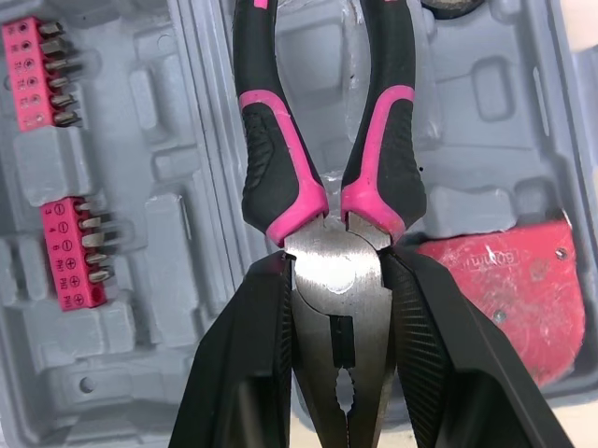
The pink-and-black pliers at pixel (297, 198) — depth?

Around 0.086m.

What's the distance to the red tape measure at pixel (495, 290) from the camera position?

Around 0.130m.

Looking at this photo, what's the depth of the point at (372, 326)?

Around 0.081m.

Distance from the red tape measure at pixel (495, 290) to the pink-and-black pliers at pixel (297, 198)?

Around 0.088m.

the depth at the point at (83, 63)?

Around 0.162m.

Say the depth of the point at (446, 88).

Around 0.140m.

